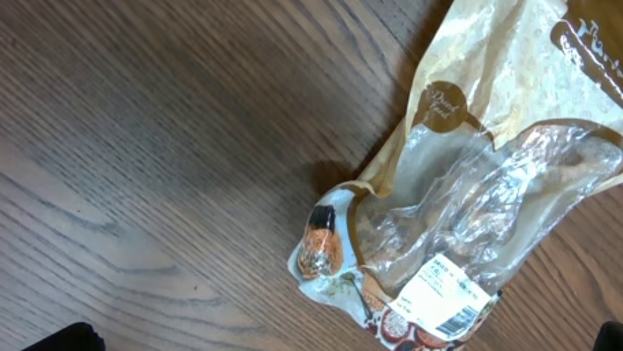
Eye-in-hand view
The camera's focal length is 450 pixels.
Next: the surface at (66, 297) or the surface at (150, 90), which is closer to the camera? Return JSON. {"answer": "surface at (150, 90)"}
What depth would a depth sensor at the camera report for the surface at (68, 212) in centimeters? Return JSON. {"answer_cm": 23}
30 centimeters: is the surface at (376, 249) farther than that from the camera? Return JSON. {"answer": false}
How far away does the surface at (149, 33) sit from the point where this was shot in centimeters? Return JSON. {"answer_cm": 20}
Please compare the surface at (170, 336) and the surface at (370, 261) and say which is nearer to the camera. Return JSON. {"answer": "surface at (370, 261)"}
Could you tell me how far apart the surface at (66, 297) and the surface at (150, 90) really are in centimeters? Return JSON. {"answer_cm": 13}
So how far is the surface at (370, 261) from the surface at (149, 33) in centimeters? Return JSON. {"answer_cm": 14}
